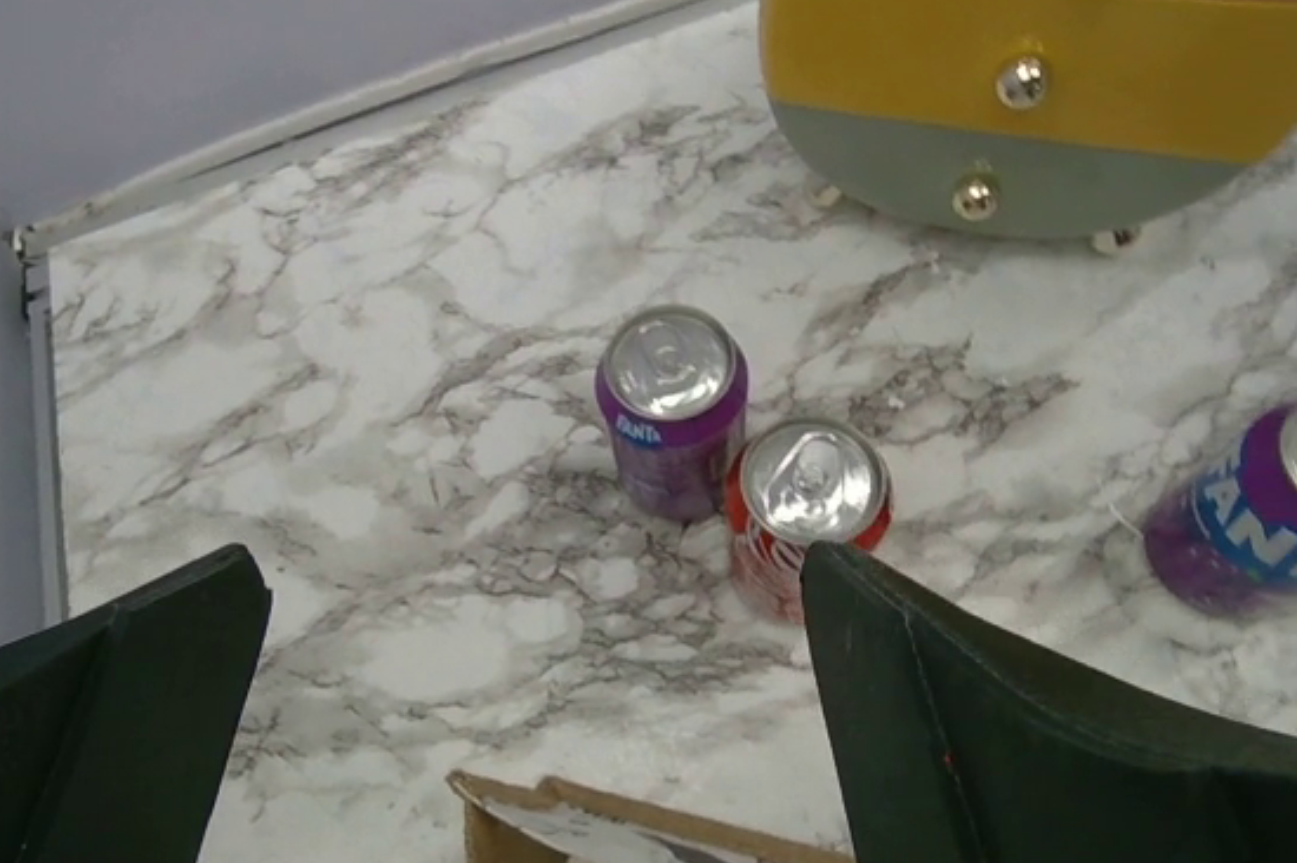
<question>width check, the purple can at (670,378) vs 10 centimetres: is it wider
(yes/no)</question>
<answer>No</answer>
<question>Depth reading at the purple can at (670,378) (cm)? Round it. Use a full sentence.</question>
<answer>From the viewpoint of this photo, the purple can at (670,378) is 38 centimetres away.</answer>
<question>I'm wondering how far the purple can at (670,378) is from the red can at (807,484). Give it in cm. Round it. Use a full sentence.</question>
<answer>In the real scene, the red can at (807,484) and the purple can at (670,378) are separated by 7 centimetres, point to point.</answer>
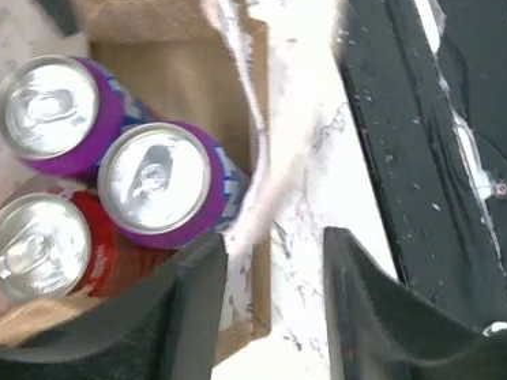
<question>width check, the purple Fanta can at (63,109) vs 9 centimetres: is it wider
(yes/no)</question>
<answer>No</answer>
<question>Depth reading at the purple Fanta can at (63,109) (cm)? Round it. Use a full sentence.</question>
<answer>From the viewpoint of this photo, the purple Fanta can at (63,109) is 27 centimetres away.</answer>
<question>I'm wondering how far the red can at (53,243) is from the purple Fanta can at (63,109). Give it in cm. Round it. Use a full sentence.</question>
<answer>In the real scene, the purple Fanta can at (63,109) and the red can at (53,243) are separated by 7 centimetres, point to point.</answer>
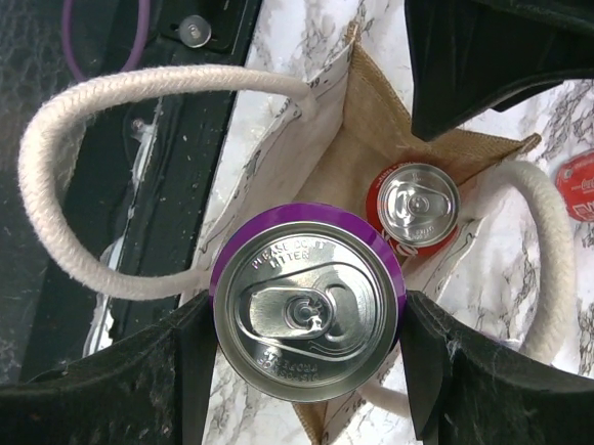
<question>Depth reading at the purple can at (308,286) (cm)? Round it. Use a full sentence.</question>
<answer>From the viewpoint of this photo, the purple can at (308,286) is 12 centimetres away.</answer>
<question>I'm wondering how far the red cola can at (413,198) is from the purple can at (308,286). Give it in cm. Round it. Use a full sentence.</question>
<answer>In the real scene, the purple can at (308,286) and the red cola can at (413,198) are separated by 16 centimetres, point to point.</answer>
